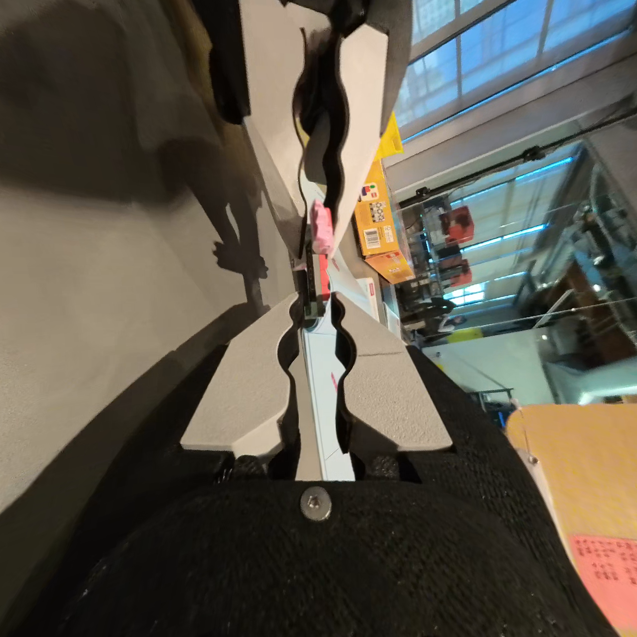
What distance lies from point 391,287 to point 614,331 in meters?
5.443

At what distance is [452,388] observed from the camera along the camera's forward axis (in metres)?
0.079

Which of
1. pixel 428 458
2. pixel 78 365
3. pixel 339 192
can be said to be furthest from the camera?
pixel 339 192

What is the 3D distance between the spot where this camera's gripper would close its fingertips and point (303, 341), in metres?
0.070

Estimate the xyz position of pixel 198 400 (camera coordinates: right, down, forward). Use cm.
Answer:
(-3.4, 2.3, 7.5)

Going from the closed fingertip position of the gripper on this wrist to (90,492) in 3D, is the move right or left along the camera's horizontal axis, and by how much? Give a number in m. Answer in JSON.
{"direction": "left", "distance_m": 0.069}

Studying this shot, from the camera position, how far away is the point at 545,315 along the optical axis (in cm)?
489.3

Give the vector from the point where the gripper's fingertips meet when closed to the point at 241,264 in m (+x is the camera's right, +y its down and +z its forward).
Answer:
(-0.048, -0.020, 0.015)

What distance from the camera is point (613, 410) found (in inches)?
15.05

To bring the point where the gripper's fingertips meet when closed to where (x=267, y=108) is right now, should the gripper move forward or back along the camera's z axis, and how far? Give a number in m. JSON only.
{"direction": "back", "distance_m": 0.042}

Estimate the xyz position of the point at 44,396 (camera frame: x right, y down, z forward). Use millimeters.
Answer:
(-79, 23, 77)

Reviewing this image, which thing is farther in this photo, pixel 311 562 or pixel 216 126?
pixel 216 126

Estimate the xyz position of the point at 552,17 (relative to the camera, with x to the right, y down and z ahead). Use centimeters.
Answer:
(196.4, -252.9, 224.3)

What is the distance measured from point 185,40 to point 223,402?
0.740 ft

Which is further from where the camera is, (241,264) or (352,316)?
(241,264)

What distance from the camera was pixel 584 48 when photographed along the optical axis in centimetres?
243.8

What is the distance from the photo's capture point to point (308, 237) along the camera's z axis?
0.138 meters

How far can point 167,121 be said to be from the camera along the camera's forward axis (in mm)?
140

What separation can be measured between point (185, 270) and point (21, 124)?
0.066 m

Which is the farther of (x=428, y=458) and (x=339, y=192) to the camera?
(x=339, y=192)

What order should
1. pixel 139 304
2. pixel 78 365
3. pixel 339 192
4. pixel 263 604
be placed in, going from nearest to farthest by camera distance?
pixel 263 604 < pixel 78 365 < pixel 139 304 < pixel 339 192

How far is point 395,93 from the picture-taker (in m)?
0.129

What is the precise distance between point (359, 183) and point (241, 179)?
0.096 m

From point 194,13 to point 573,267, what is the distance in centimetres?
610.9

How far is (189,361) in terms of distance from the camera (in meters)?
0.120

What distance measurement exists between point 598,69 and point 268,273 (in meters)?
4.257

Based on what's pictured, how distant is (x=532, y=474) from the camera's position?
347mm
